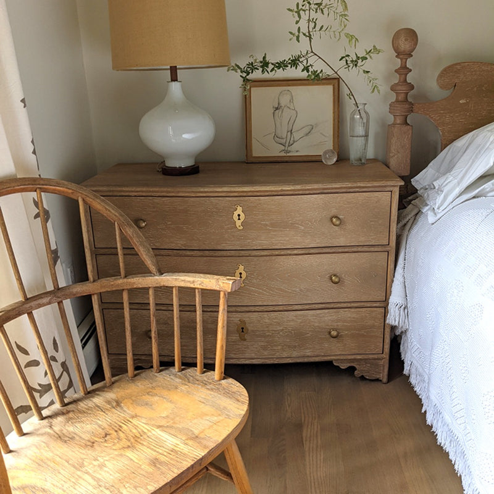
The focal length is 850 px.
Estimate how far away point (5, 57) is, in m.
2.128
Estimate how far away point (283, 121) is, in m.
2.958
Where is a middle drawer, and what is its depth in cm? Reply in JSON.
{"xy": [269, 278], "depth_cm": 269.4}
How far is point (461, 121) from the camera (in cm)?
286.3
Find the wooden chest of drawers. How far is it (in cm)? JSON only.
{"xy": [273, 254], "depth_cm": 266.6}
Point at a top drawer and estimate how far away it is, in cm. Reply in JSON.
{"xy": [253, 221], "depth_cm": 263.4}
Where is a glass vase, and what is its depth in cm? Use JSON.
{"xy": [359, 134], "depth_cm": 285.4}
